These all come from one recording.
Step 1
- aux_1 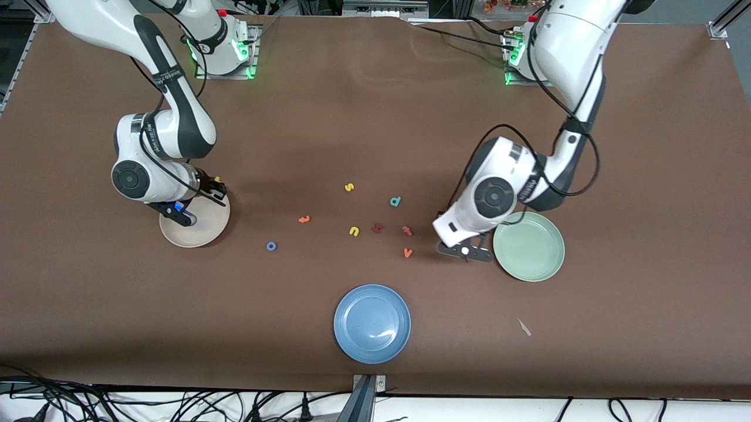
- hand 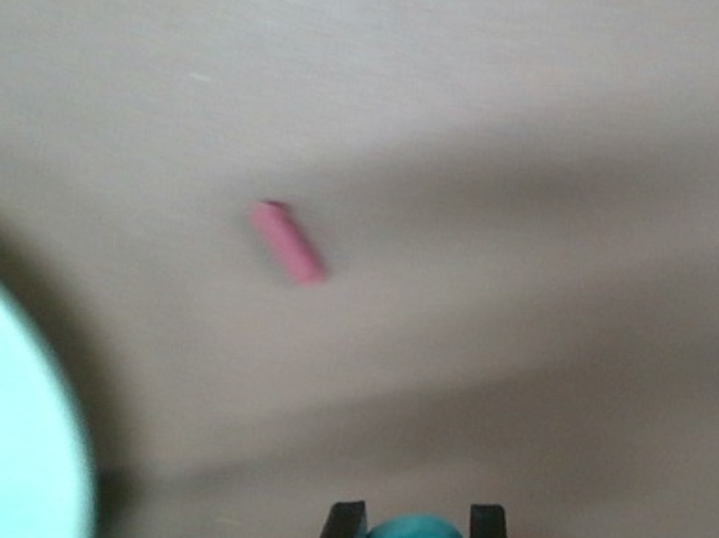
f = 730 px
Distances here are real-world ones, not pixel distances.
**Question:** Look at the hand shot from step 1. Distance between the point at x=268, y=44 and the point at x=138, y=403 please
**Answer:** 121 mm

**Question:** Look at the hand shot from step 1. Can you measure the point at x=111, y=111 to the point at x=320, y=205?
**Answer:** 67 mm

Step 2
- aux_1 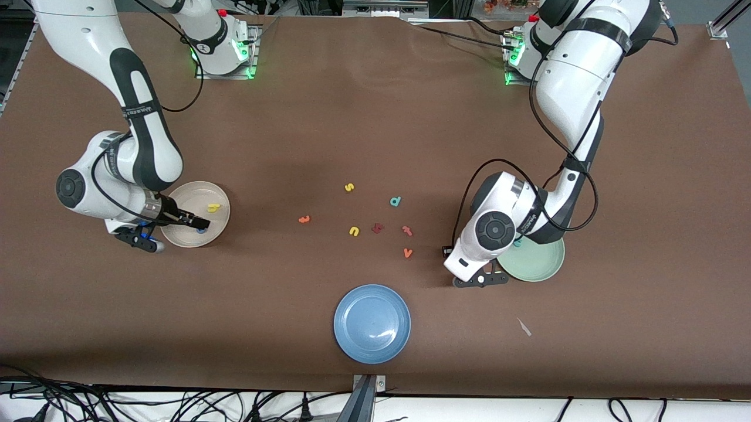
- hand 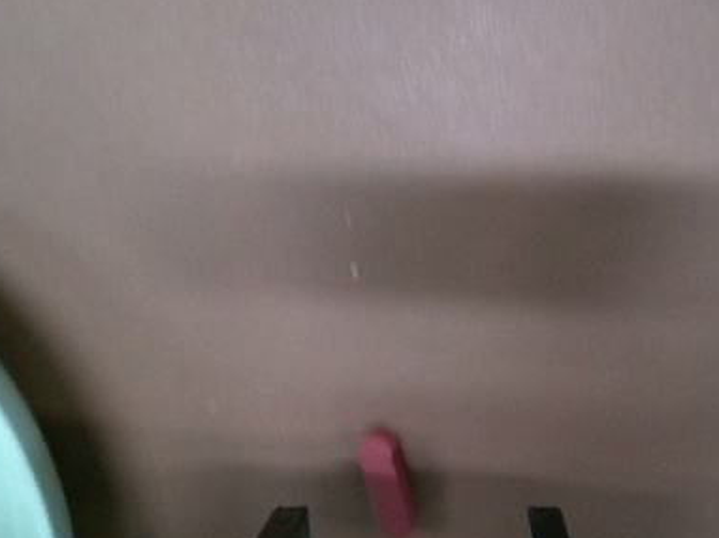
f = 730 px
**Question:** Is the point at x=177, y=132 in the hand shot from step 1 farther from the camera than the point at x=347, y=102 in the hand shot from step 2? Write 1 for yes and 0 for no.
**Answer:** 1

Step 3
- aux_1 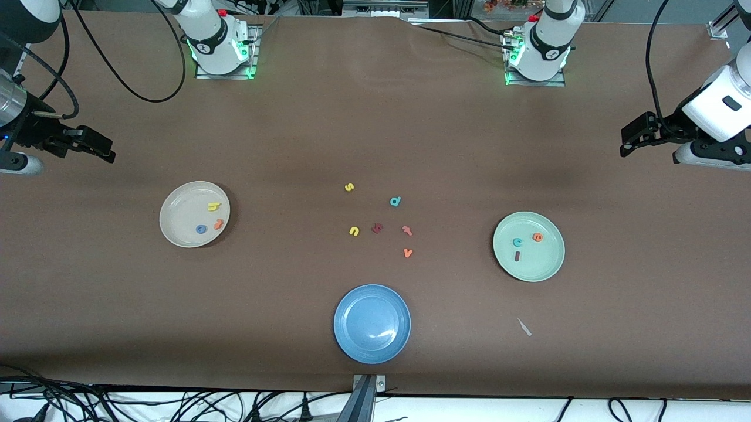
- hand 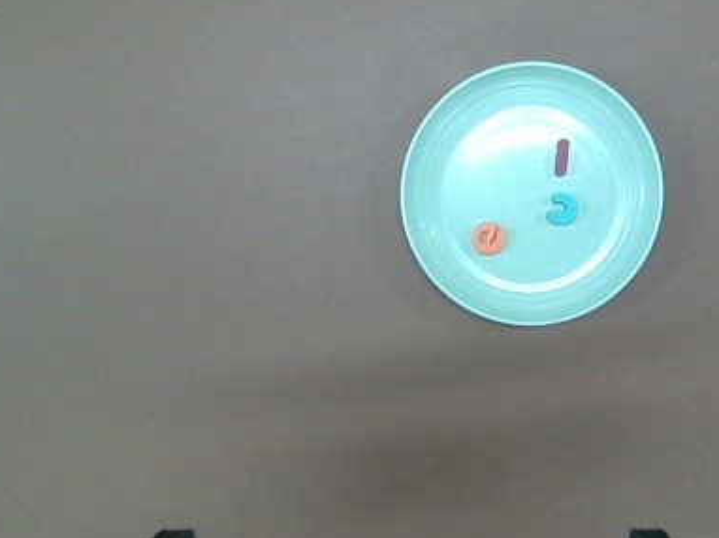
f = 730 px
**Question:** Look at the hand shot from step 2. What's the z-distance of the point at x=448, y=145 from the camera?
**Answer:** 168 mm

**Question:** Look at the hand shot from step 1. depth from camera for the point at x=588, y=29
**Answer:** 204 mm

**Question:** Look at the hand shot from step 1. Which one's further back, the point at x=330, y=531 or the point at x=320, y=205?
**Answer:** the point at x=320, y=205

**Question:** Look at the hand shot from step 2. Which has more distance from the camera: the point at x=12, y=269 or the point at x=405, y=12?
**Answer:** the point at x=12, y=269

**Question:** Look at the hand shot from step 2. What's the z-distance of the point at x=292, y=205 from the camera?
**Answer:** 178 mm

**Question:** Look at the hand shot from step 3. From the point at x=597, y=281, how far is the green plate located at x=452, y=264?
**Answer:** 112 mm

